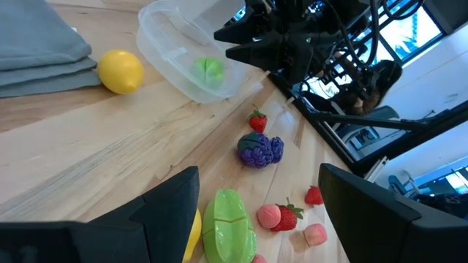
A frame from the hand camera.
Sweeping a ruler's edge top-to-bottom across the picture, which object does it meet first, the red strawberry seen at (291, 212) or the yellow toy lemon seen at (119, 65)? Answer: The yellow toy lemon.
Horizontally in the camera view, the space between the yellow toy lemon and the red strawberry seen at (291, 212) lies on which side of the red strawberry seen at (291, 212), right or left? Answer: Left.
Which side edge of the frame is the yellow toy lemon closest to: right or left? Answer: Left.
